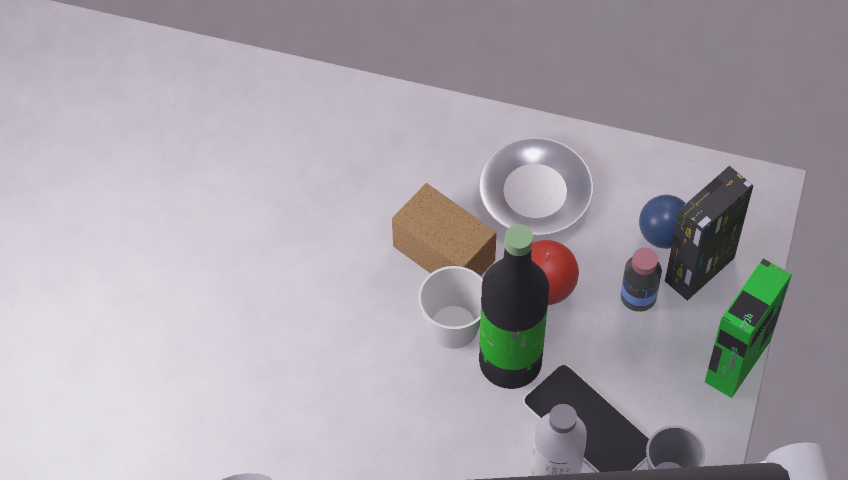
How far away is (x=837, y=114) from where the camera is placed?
3.56 meters

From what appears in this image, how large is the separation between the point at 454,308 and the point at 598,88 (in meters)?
1.26

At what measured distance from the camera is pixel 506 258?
215.6 centimetres

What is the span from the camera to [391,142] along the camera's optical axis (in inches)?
100.24

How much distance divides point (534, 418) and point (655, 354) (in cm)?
17.0

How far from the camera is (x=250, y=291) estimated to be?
2441 millimetres

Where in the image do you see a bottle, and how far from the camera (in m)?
(641, 280), 2.362 m

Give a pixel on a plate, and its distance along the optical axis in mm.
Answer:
(535,185), 2508 mm

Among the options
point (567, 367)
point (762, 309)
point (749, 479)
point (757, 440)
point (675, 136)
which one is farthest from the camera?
point (675, 136)

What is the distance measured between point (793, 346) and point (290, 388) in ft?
4.05

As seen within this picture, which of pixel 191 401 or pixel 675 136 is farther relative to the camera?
pixel 675 136

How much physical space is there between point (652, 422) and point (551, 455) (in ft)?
0.62

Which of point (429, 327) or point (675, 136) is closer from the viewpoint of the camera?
point (429, 327)

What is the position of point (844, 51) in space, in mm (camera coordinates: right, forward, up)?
(768, 3630, 344)

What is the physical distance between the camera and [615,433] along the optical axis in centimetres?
233.4

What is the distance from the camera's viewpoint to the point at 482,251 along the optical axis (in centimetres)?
239.6

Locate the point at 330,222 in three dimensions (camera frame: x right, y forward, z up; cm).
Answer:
(-11.7, 248.8, 2.2)

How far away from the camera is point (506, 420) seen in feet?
7.72

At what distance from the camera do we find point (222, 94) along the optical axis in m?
2.58
